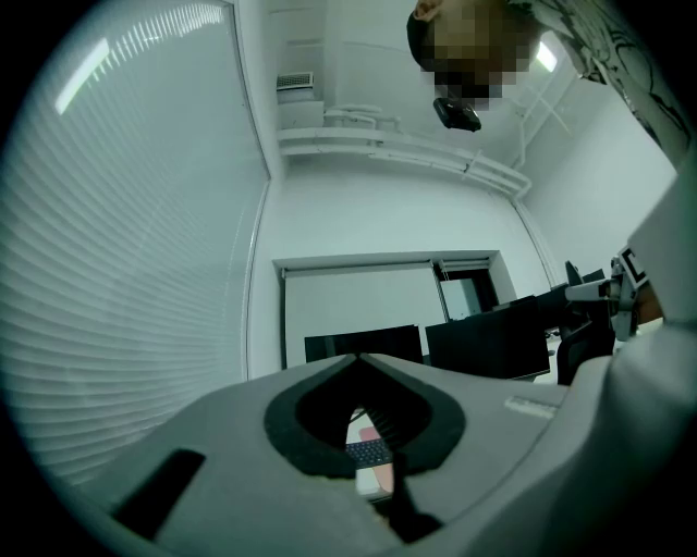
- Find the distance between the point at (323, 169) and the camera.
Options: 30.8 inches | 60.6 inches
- 60.6 inches
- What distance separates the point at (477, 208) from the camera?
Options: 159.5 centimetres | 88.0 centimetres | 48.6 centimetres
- 159.5 centimetres
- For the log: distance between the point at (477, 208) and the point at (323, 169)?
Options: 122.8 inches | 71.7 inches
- 71.7 inches
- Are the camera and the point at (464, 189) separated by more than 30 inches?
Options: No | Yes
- Yes
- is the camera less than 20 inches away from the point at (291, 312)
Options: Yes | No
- No
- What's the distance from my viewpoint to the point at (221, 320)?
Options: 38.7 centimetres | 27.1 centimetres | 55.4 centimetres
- 55.4 centimetres
